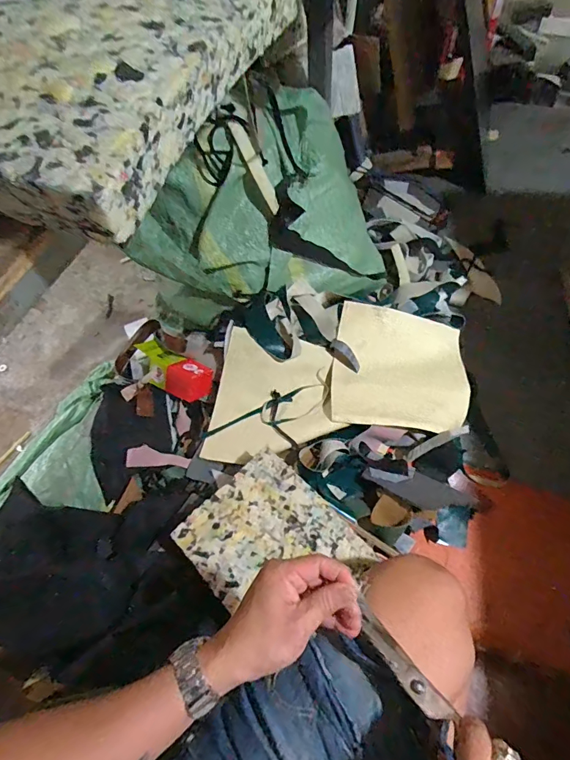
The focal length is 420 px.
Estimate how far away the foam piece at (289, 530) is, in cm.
64.6
